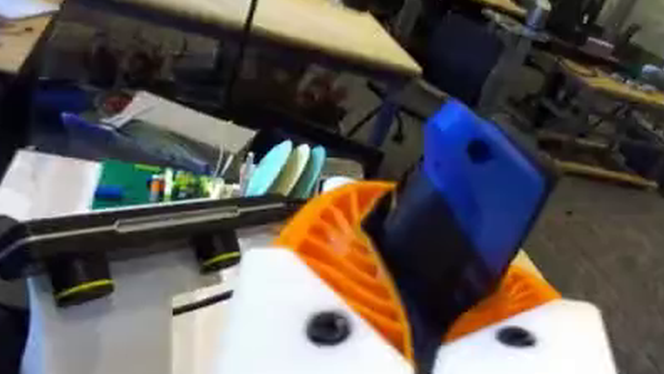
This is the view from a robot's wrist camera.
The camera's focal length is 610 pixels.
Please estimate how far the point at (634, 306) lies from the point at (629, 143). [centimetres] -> ~238.1 centimetres.
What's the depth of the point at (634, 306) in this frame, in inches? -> ~116.1 inches.
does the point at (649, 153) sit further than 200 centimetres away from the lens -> Yes.
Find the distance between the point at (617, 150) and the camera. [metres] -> ~4.960 metres.
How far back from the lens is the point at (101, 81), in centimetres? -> ~259.9 centimetres.
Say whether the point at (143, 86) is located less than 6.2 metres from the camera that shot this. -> Yes.
